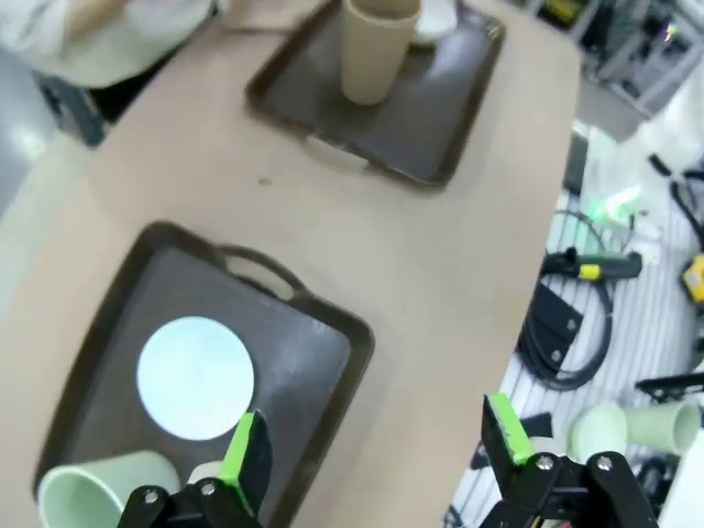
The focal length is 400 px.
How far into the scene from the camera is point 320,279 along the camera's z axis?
17.39 inches

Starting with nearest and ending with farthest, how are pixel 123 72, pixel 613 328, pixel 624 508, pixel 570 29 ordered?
pixel 624 508
pixel 123 72
pixel 613 328
pixel 570 29

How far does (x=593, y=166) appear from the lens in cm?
69.6

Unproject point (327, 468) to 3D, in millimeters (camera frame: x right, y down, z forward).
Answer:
(-26, 212, 393)

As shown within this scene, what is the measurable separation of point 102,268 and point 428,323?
388 millimetres

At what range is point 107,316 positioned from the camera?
1.267 ft

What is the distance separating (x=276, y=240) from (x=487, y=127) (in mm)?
336

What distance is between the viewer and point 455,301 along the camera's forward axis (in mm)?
454

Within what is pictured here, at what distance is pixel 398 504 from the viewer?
0.390 metres

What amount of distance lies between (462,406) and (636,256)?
0.483 metres

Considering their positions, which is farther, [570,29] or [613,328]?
[570,29]

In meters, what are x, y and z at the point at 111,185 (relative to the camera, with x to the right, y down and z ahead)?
(-0.304, -0.107, 0.437)

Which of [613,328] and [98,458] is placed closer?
[98,458]

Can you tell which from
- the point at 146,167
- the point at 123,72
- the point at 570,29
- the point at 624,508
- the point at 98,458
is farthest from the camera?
the point at 570,29

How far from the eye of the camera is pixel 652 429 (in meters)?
0.476

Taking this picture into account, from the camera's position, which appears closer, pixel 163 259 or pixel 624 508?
pixel 624 508

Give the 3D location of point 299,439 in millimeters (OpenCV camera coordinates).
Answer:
(-54, 178, 393)

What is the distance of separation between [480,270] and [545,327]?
0.226m

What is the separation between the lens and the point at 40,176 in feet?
4.479

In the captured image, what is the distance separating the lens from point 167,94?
477 mm

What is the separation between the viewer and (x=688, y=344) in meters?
0.638

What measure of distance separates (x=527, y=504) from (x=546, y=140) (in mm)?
581

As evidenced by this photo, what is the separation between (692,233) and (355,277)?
0.866 meters
